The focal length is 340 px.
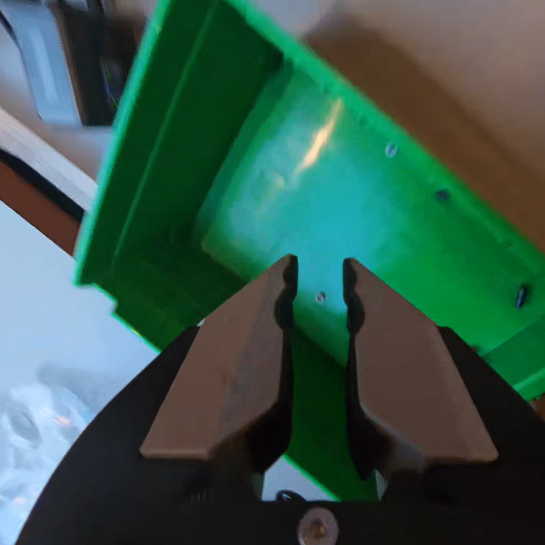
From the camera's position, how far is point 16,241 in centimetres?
32.2

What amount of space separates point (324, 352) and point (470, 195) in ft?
0.714

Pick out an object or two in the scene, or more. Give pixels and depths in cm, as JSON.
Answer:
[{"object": "green bin", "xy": [161, 159], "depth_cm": 23.2}, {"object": "dark pin", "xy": [522, 295], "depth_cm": 21.8}]

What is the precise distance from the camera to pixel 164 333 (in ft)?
0.867

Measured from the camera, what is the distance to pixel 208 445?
2.58 inches

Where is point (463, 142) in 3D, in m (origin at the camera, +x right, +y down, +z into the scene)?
(0.125, -0.083, 0.212)

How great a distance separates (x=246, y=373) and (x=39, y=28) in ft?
0.911

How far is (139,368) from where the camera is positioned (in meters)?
0.339

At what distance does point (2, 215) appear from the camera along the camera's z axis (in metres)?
0.316

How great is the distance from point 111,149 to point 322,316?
194mm

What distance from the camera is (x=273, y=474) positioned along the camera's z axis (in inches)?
13.41

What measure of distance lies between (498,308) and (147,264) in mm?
280

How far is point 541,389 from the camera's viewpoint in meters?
0.193

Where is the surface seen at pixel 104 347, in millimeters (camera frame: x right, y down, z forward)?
(-153, 74, 344)

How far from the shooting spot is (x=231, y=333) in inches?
3.69
